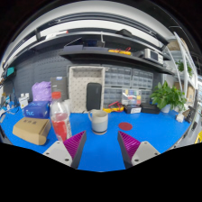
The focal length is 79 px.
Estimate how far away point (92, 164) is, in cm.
20.6
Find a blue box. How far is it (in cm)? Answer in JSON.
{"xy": [37, 109], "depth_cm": 37.7}
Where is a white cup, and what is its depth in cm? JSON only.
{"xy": [99, 121], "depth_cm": 35.4}
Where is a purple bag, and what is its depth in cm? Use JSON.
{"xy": [41, 90], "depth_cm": 50.9}
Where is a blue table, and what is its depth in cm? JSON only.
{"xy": [135, 135], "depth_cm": 36.3}
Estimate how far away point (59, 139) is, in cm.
23.4
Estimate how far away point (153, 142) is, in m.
0.286
